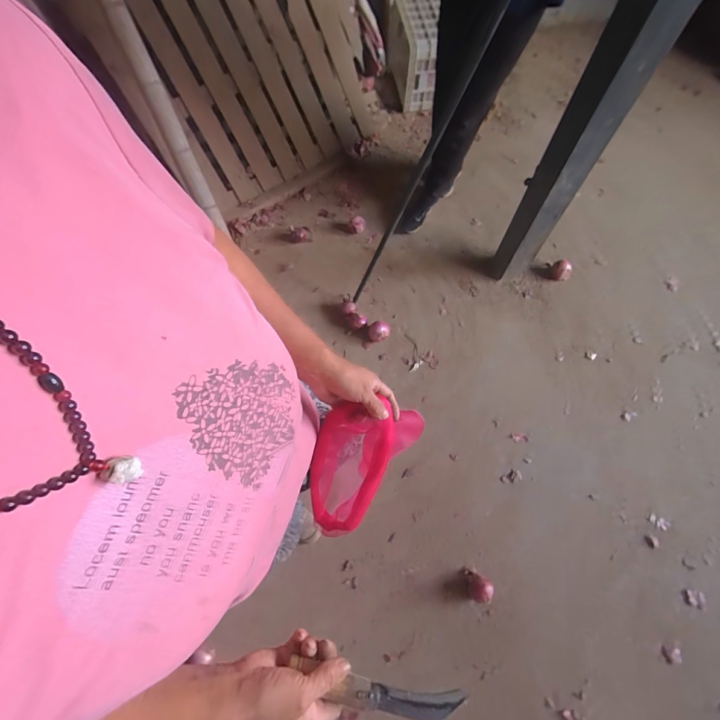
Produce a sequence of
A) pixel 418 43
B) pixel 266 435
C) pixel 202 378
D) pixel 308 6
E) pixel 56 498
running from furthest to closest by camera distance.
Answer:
pixel 418 43, pixel 308 6, pixel 266 435, pixel 202 378, pixel 56 498

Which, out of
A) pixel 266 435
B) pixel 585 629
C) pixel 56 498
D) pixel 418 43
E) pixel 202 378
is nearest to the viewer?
pixel 56 498

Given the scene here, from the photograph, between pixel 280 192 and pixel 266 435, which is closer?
pixel 266 435

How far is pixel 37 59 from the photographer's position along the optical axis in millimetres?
160

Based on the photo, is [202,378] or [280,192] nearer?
[202,378]

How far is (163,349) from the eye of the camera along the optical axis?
7.80 inches

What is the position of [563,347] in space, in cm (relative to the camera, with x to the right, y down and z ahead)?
(86.2, -5.5, 149.1)

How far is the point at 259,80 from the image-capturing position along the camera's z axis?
1550mm

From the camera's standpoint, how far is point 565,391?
1.423 metres

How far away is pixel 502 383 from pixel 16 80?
1511mm

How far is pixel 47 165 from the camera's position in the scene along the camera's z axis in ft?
0.512

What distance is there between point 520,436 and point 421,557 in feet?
1.892

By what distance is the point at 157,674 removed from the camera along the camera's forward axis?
0.692ft

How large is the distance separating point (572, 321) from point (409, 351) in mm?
722

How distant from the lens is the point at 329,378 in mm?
451

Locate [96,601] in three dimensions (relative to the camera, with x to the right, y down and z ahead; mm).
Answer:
(-131, 120, 175)

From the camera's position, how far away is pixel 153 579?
198 mm

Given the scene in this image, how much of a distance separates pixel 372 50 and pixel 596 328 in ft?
5.717

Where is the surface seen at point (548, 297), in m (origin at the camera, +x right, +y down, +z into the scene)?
(0.847, -0.280, 1.583)

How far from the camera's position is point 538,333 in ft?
5.024

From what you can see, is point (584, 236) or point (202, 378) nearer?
point (202, 378)

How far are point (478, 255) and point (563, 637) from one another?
1489mm

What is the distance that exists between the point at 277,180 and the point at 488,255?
1114 millimetres
